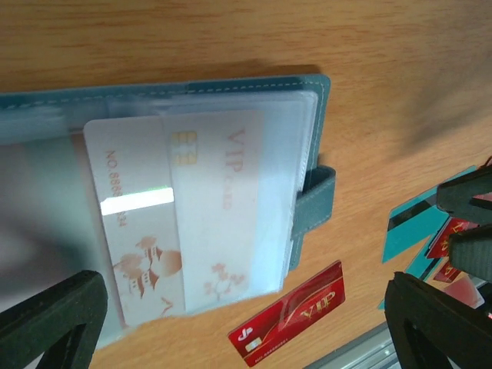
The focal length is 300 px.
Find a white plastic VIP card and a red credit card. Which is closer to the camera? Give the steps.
White plastic VIP card: pixel (127, 153), depth ≈ 8.8 cm
Red credit card: pixel (260, 336), depth ≈ 19.5 cm
Comparison: 8.8 < 19.5
Answer: white plastic VIP card
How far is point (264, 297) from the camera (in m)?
0.177
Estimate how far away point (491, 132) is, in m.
0.205
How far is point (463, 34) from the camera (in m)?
0.146
